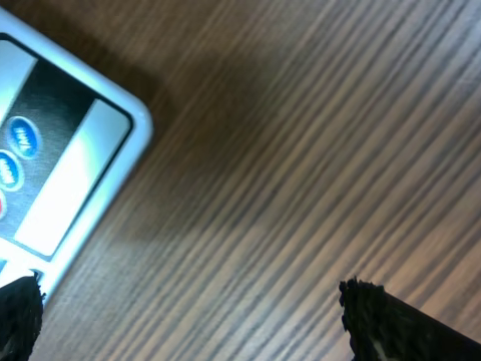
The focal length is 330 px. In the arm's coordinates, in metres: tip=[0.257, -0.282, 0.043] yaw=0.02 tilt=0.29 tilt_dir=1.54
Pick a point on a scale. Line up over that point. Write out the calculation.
Scale: pixel (15, 133)
Spot straight below the gripper: (196, 236)
Offset right in the picture ≈ -0.066 m
Offset up in the picture ≈ 0.046 m
Picture right, in the arm's axes = (cos(yaw), sin(yaw)) = (cos(0.02), sin(0.02)) = (1.000, 0.020)
Picture up, in the arm's axes = (-sin(yaw), cos(yaw)) = (-0.020, 1.000)
Move = offset right × picture right + offset up × picture up = -0.066 × (1.000, 0.020) + 0.046 × (-0.020, 1.000) = (-0.067, 0.045) m
New position = tip + move = (0.257, -0.282) + (-0.067, 0.045) = (0.190, -0.237) m
Distance to move = √((-0.067)² + 0.045²) = 0.081 m
Lined up before the move (within 0.02 m)? 0.081 ≥ 0.02, so no
